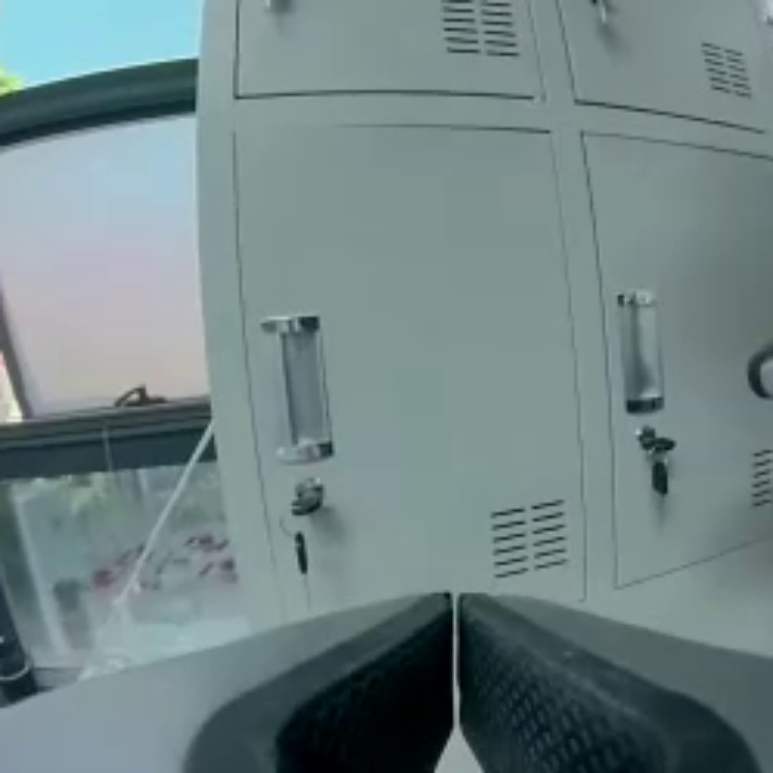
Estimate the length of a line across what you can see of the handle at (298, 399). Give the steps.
Physical size ≈ 10.8 cm
Opposite edges: (291, 319), (305, 461)
Size in the image = √((305 - 291)² + (461 - 319)²) = 143 px
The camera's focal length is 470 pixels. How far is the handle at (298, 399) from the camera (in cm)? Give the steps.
Depth = focal length × physical size / size in the image = 470 × 10.8 / 143 = 35.5 cm
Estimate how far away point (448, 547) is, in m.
0.374
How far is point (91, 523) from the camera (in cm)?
107.2
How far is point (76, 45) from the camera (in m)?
0.956
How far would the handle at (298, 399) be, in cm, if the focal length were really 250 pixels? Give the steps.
Depth = focal length × physical size / size in the image = 250 × 10.8 / 143 = 18.9 cm
